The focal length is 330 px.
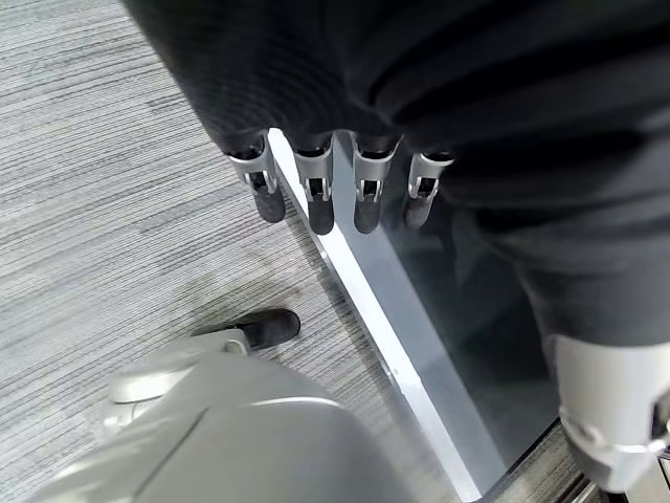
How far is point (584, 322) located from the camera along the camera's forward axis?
0.066m

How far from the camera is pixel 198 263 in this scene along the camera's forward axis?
53.4 cm

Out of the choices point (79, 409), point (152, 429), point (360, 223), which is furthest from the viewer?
point (79, 409)

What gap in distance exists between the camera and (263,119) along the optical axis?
0.268ft

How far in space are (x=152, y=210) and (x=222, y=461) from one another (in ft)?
1.680

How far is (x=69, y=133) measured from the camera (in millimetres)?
498

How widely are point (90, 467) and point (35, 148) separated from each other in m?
0.580

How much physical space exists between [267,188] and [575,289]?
129 mm

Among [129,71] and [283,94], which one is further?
[129,71]

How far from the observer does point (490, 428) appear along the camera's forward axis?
496 mm

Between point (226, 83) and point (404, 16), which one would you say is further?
point (226, 83)

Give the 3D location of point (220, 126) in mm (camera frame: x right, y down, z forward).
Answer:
(-33, -39, 89)

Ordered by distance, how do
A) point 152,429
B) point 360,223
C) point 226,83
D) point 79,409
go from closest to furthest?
point 226,83 < point 152,429 < point 360,223 < point 79,409

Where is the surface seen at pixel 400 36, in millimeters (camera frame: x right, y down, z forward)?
(9, -35, 50)

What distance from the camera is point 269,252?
56.4 cm

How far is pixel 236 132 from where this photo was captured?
0.091 m

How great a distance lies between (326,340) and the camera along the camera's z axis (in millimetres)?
579

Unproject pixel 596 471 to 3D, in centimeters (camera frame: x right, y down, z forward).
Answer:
(6.6, 5.2, 8.5)

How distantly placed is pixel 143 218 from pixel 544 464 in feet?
2.864

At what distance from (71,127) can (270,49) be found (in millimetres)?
618

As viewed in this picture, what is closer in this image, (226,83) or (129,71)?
(226,83)

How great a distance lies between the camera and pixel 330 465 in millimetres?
115

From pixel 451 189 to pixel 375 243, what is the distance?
402 millimetres
